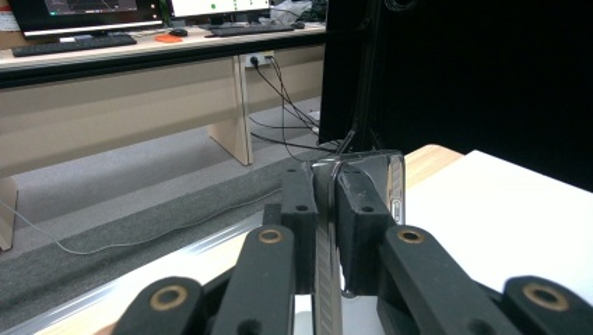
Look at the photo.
How far is point (151,17) located from the dark case at (392,189) in cm? Answer in a sentence.
The distance separating point (151,17) and the dark case at (392,189) is roughly 181.1 cm.

How far is point (325,103) located from point (449,229) in cm? Answer in a sentence.
The distance separating point (325,103) and point (449,229) is roughly 119.8 cm.

How far is point (334,217) located from point (325,251) in cm? Answer in a sentence.
The distance separating point (334,217) and point (325,251) is roughly 1.2 cm.

How far is point (154,25) located from point (476,237) in cm? Answer in a sentence.
The distance separating point (154,25) and point (476,237) is roughly 174.8 cm.

